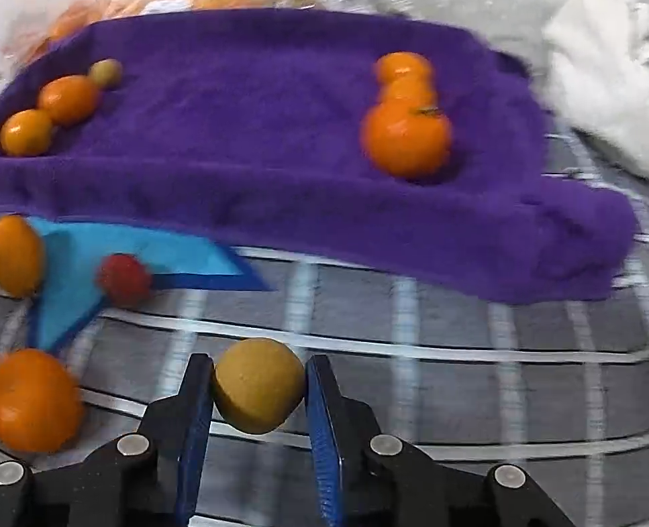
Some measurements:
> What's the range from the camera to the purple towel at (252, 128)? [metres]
0.230
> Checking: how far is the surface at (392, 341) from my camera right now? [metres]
0.156
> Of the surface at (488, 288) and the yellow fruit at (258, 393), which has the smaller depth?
yellow fruit at (258, 393)
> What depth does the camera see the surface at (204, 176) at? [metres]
0.160
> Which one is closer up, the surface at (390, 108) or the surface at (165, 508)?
surface at (165, 508)
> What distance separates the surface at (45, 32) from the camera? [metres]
0.289
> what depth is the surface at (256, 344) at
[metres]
0.113
